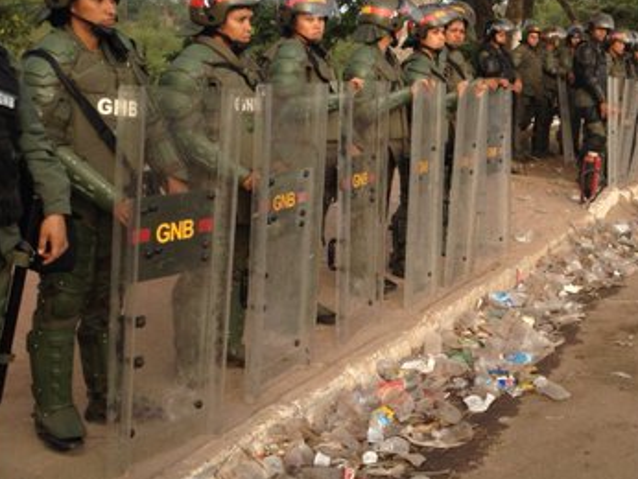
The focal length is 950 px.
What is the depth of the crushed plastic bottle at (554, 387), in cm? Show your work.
Edge pixels: (533, 378), (569, 398)
True size ≈ 20.3 cm
Size in pixels = √((569 - 533)² + (398 - 378)²) = 41 px
Depth = focal length × true size / size in pixels = 950 × 20.3 / 41 = 470.4 cm
